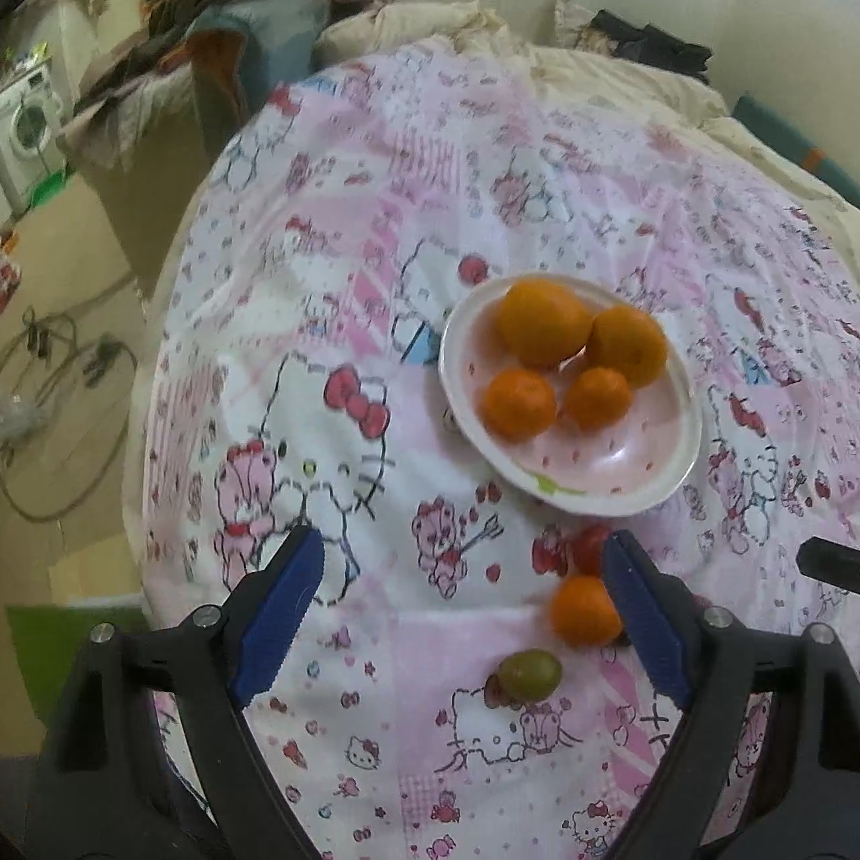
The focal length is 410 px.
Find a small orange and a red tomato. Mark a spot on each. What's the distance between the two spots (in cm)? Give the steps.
Small orange: at (518, 407), depth ≈ 24.0 cm
Red tomato: at (589, 542), depth ≈ 21.8 cm
Difference in the image plane ≈ 8.6 cm
Depth difference = 24.0 - 21.8 = 2.2 cm
Distance = sqrt(difference in the image plane^2 + depth difference^2) = sqrt(8.6^2 + 2.2^2) = 8.9 cm
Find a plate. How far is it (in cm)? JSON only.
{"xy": [622, 470], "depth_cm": 26.5}
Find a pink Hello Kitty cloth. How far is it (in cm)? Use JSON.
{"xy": [409, 177], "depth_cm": 34.3}
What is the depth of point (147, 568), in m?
0.21
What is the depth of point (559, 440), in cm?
27.0
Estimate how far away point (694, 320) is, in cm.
33.6
